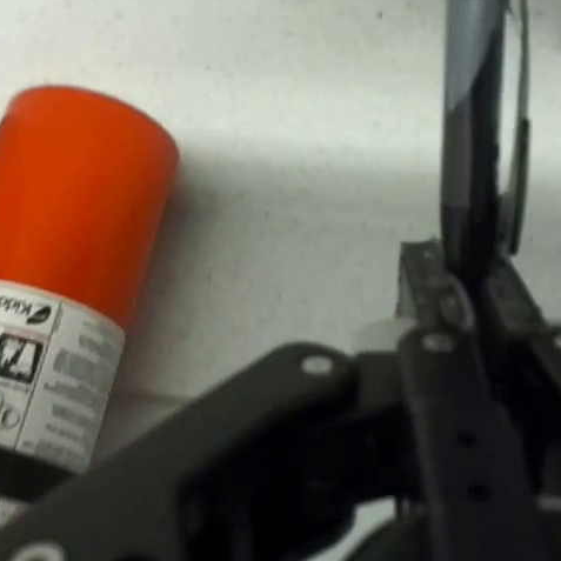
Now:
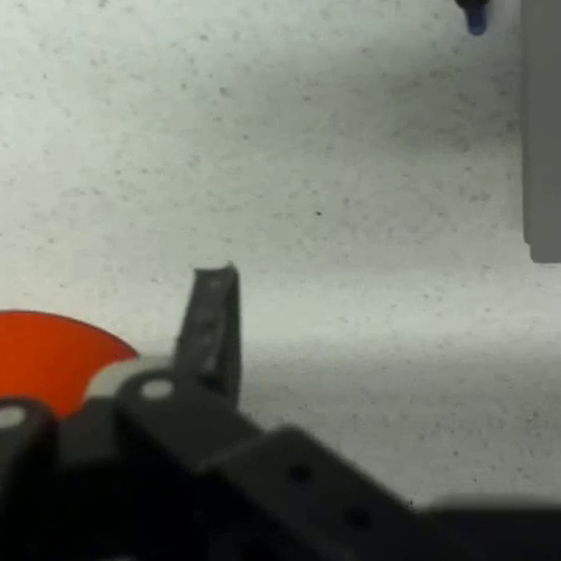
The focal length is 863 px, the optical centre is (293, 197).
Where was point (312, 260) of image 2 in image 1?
[362, 62]
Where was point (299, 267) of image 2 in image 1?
[348, 68]
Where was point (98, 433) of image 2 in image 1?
on the gripper
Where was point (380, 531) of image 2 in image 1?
on the gripper
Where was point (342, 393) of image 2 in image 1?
[358, 201]
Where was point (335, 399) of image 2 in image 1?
[350, 206]
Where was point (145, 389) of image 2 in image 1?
on the gripper
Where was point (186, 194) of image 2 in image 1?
out of view
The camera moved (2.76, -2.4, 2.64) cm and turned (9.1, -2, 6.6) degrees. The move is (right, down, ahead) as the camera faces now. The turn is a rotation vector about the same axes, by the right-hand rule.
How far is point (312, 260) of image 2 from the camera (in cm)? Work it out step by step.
Same point in image 1: (362, 62)
Lens distortion: small
With the camera's turn undone = (362, 62) rotated by (-9.1, 2, -6.6) degrees = (383, 191)
Parallax in x = 383 - 312 = 71 px
Pixels from centre = 383 - 293 = 90 px
Depth = (focal length * move right - pixels from centre * move ahead) / parallax = (863 * 2.76 - 90 * 2.64) / 71 = (2381.88 - 237.6) / 71 = 2144.28 / 71 = 30.2 cm
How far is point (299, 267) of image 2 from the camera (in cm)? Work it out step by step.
Same point in image 1: (348, 68)
Lens distortion: small
With the camera's turn undone = (348, 68) rotated by (-9.1, 2, -6.6) degrees = (370, 198)
Parallax in x = 370 - 299 = 71 px
Pixels from centre = 370 - 293 = 77 px
Depth = (focal length * move right - pixels from centre * move ahead) / parallax = (863 * 2.76 - 77 * 2.64) / 71 = (2381.88 - 203.28) / 71 = 2178.6 / 71 = 30.7 cm
